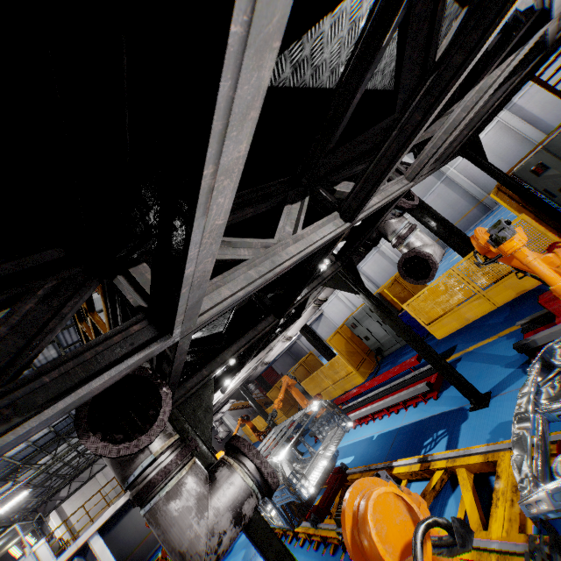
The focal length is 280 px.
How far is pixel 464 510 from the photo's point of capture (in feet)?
11.5

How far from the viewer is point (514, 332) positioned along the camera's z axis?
5.82m

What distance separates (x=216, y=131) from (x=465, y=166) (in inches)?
958

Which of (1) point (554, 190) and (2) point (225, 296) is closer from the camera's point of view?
(2) point (225, 296)

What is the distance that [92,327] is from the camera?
3617mm

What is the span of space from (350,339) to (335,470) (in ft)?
22.9

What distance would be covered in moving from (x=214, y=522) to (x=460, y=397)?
5388 millimetres

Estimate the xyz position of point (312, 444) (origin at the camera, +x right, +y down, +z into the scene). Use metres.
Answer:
(1.21, 6.20, 10.59)

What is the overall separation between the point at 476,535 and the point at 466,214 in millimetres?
22720

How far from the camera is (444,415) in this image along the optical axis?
5500 millimetres

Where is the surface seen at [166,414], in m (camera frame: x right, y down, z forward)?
(-0.81, 0.95, 2.00)

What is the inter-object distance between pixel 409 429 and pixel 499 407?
2108 millimetres

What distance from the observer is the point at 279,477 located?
4.83 meters

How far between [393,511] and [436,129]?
13.7 ft

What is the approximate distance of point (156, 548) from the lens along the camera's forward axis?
2034 centimetres

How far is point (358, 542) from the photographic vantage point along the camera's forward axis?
1.34 meters

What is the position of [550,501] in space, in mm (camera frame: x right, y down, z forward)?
(1790, 1470, 1863)

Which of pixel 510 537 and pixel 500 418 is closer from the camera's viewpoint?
pixel 510 537

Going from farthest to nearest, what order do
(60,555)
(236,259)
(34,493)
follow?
(34,493)
(60,555)
(236,259)

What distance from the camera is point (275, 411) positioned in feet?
28.7

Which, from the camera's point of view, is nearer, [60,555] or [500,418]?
[500,418]

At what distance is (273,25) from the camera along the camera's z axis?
56 centimetres

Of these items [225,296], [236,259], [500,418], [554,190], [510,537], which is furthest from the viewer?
[554,190]
